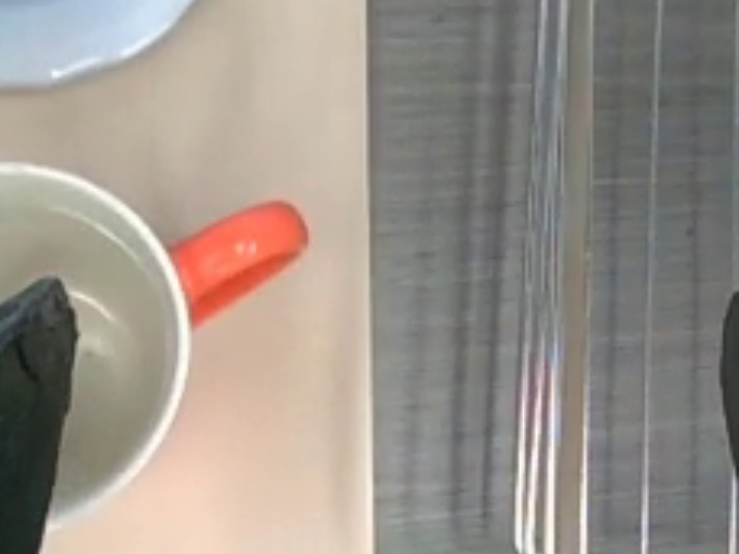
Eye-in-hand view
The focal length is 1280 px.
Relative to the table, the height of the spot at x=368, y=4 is 0.0 inches.
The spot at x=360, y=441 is 0.6 inches above the table.
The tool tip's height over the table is 9.8 inches.
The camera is 15.5 inches above the table.
